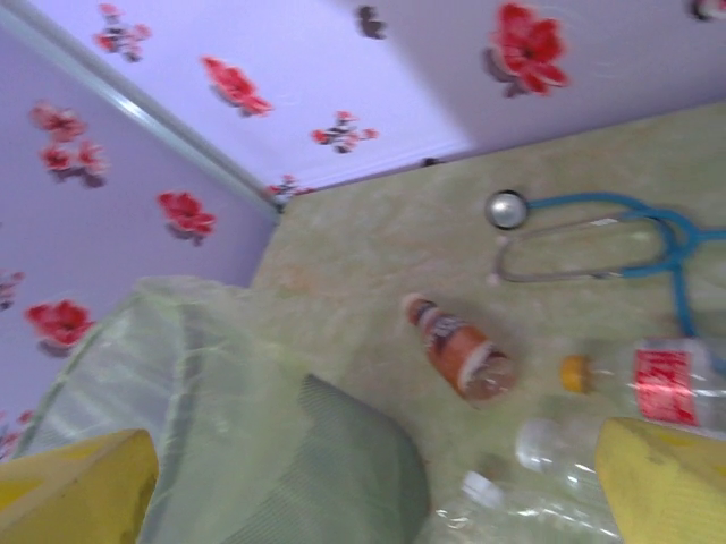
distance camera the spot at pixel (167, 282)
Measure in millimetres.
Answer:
That's 325 mm.
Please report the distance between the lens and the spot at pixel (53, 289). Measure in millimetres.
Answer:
The depth is 682 mm.
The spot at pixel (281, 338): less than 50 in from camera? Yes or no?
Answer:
Yes
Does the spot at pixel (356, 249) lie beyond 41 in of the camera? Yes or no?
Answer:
No
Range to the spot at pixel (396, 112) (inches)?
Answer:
Around 23.9 in.
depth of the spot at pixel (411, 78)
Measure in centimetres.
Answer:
Maybe 54.7 cm.
